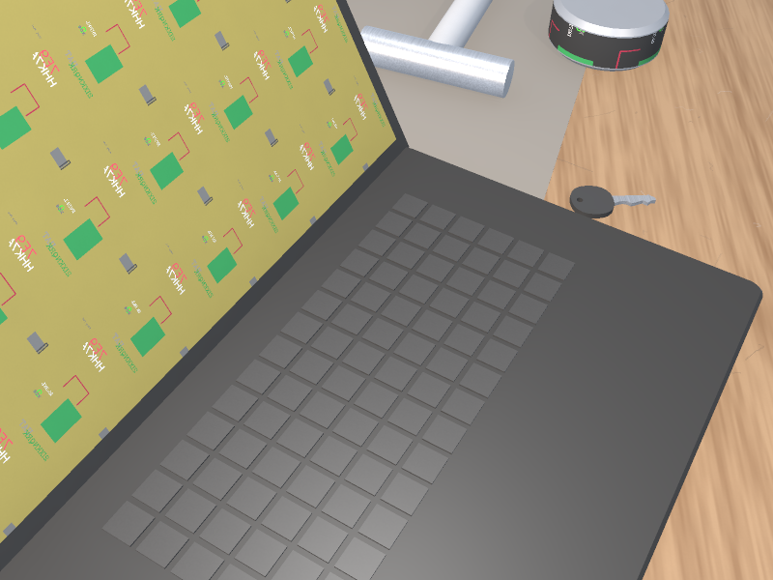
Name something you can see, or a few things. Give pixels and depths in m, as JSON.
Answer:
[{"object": "can", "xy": [608, 32], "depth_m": 0.651}, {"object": "hammer", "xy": [443, 52], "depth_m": 0.640}]

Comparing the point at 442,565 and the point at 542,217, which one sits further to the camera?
the point at 542,217

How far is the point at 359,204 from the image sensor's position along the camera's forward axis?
1.797 ft

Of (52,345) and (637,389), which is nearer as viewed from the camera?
(52,345)

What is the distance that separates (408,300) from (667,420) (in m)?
0.146

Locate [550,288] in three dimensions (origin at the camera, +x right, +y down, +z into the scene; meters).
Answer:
(0.090, -0.001, 0.503)

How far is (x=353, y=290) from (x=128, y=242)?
127mm

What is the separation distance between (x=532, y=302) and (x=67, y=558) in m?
0.263

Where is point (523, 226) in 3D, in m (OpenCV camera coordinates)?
(0.080, -0.037, 0.538)

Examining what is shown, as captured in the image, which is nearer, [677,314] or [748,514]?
[748,514]

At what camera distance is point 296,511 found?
0.405 m

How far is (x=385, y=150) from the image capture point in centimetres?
57.0

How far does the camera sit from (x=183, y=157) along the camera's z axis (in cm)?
45.1

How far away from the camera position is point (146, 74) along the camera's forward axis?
17.07 inches

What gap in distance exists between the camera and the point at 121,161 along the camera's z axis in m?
0.424

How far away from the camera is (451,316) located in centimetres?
48.7

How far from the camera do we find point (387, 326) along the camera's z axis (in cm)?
48.1

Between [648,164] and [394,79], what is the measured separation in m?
0.189
